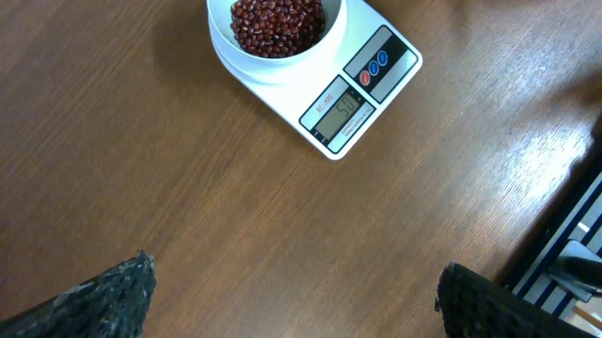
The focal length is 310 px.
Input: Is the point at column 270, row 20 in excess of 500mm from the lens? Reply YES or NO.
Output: NO
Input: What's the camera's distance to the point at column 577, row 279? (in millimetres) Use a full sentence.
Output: The point at column 577, row 279 sits 306mm from the camera.
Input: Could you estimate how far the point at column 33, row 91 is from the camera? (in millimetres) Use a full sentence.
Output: From where the picture was taken, the point at column 33, row 91 is about 354mm away.
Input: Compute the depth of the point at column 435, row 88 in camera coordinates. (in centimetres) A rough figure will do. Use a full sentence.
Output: From the viewpoint of this photo, the point at column 435, row 88 is 35cm away.
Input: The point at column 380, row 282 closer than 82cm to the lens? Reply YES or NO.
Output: YES
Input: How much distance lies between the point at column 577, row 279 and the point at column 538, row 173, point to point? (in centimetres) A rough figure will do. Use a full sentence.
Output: A straight line from the point at column 577, row 279 to the point at column 538, row 173 would be 11cm long.
